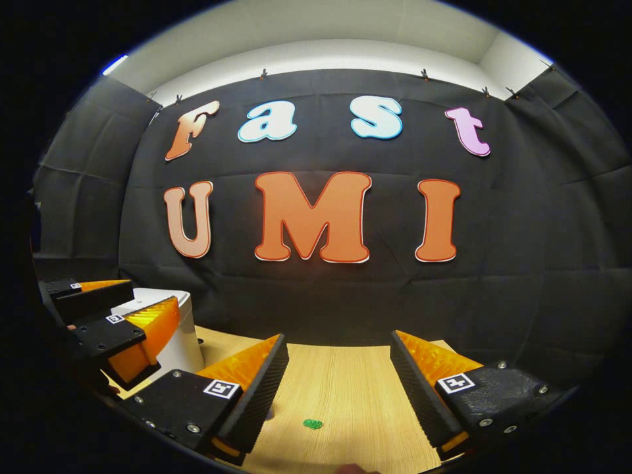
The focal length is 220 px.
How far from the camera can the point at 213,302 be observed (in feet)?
2.35

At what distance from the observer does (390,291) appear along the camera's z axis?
0.60 metres

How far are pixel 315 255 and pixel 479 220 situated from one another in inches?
22.21

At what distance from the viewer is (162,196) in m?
0.71

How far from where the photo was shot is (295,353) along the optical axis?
2.086 feet

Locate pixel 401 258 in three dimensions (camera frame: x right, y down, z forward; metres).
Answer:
(0.255, 0.072, 0.586)

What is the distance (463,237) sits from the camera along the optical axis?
0.55 metres

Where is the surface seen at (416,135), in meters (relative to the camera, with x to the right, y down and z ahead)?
(0.326, -0.388, 0.563)

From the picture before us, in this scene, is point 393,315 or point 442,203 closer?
point 442,203

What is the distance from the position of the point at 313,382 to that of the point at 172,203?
88.2cm

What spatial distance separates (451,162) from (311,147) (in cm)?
47.2

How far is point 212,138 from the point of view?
2.214 feet

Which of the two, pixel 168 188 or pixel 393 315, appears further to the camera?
pixel 168 188

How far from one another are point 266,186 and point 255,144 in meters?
0.20

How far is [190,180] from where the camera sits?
68.6 centimetres

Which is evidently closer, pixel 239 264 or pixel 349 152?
pixel 349 152

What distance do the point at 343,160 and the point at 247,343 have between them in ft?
2.68

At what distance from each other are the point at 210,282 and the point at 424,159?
885mm

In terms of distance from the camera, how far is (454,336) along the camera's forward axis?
1.908 ft

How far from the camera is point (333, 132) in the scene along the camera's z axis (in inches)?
23.74

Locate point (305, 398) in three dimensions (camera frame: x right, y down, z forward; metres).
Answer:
(-0.039, 0.472, 0.385)
